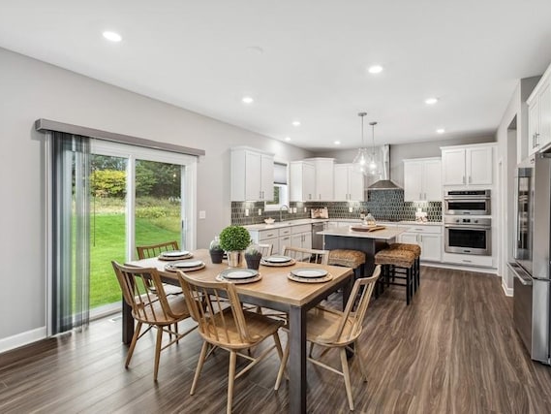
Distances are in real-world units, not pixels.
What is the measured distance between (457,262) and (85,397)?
6.20 metres

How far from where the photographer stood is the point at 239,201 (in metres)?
5.41

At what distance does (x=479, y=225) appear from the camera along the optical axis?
5.72m

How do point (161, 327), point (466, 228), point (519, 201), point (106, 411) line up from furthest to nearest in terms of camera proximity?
point (466, 228) → point (519, 201) → point (161, 327) → point (106, 411)

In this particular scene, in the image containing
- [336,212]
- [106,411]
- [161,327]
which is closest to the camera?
[106,411]

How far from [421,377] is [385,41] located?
2757mm

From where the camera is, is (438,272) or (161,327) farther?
(438,272)

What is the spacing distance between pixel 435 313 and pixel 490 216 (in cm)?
297

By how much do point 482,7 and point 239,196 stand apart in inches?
156

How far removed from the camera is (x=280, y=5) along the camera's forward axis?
2.14 metres

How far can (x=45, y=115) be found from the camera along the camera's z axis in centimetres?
303

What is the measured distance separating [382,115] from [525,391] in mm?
3830

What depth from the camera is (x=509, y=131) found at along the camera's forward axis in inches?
175

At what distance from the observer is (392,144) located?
721 centimetres

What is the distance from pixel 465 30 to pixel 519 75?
1.38 m

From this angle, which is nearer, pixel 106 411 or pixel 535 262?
pixel 106 411

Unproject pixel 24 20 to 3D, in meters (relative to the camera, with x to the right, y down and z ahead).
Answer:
(-1.92, -1.42, 2.35)

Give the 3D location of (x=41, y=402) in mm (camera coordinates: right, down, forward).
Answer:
(-1610, 1344, 2111)

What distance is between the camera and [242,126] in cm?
556

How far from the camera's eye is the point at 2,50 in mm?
2760

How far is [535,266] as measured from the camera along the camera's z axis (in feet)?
8.40

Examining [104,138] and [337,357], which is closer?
[337,357]

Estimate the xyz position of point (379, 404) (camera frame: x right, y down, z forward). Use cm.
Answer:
(70, 134, 208)
